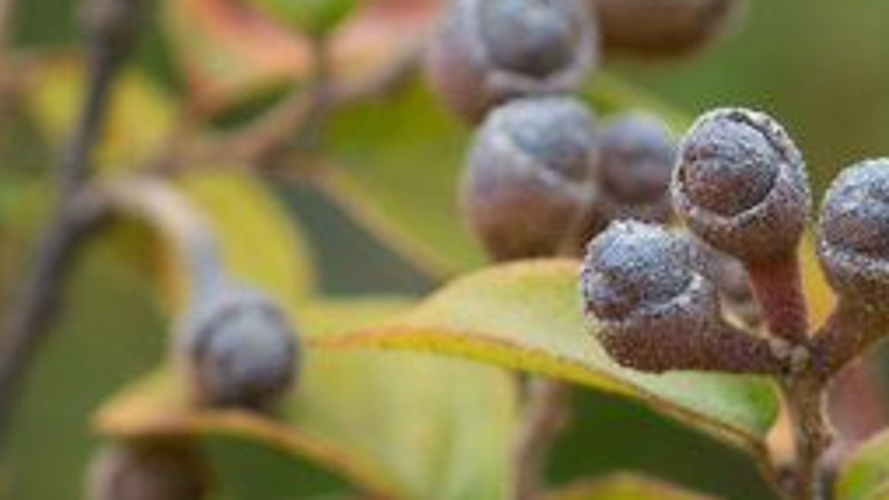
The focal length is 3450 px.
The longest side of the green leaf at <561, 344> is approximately 24 millimeters.
